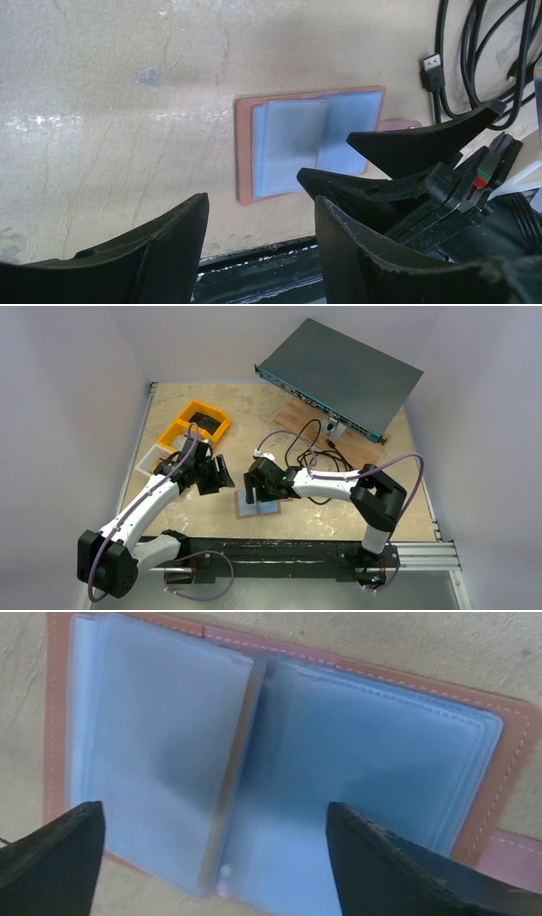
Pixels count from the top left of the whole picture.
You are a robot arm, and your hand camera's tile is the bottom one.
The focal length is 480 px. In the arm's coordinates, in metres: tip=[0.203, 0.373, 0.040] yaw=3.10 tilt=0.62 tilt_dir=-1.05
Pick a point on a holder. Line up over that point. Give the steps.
Holder: at (374, 749)
Going straight down, the gripper lands at: (236, 793)
Offset right in the image ≈ 0.044 m
Offset up in the image ≈ 0.021 m
Image right, in the arm's axes = (cos(yaw), sin(yaw)) = (cos(3.10), sin(3.10)) = (-0.999, 0.042)
Image up, in the arm's axes = (-sin(yaw), cos(yaw)) = (-0.042, -0.999)
Move = offset right × image right + offset up × image up = 0.044 × (-0.999, 0.042) + 0.021 × (-0.042, -0.999) = (-0.045, -0.019) m
New position = tip + move = (0.203, 0.373) + (-0.045, -0.019) = (0.158, 0.354) m
Distance to move = √((-0.045)² + (-0.019)²) = 0.049 m
Lined up before moving (within 0.02 m)? 0.049 ≥ 0.02, so no
